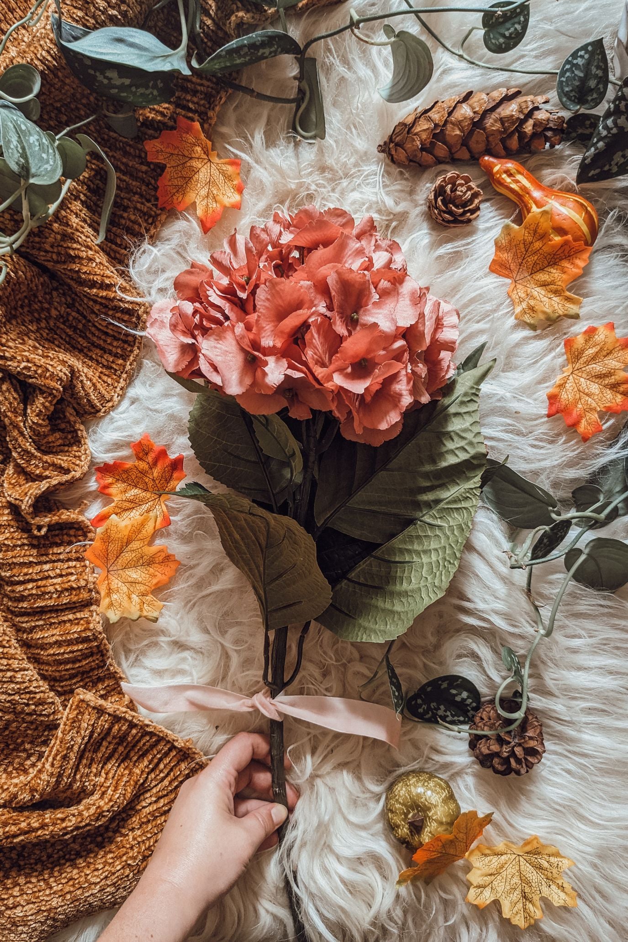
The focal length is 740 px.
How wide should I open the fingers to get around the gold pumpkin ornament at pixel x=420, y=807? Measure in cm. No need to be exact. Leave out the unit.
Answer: 6
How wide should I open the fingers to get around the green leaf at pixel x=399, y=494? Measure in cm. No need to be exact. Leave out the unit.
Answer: 11
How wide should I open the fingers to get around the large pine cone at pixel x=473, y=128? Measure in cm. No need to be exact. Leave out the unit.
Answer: 5
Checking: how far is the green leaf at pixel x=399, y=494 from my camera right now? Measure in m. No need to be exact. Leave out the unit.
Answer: 0.51
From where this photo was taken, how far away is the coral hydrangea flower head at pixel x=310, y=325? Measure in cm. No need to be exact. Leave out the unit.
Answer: 41
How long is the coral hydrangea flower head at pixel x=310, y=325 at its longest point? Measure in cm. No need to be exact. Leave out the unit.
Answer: 17
